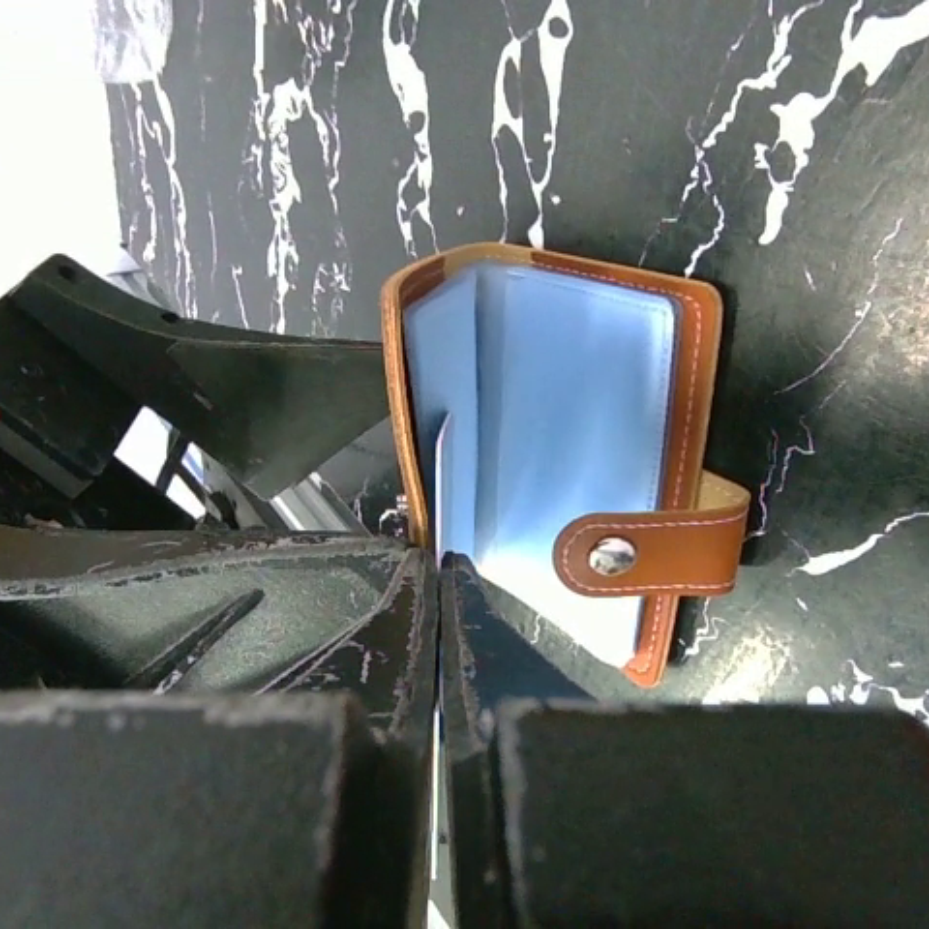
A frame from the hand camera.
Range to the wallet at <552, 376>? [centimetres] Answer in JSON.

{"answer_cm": 18.2}

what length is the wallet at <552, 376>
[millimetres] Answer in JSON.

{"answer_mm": 107}

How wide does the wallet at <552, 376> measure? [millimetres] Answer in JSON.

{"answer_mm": 66}

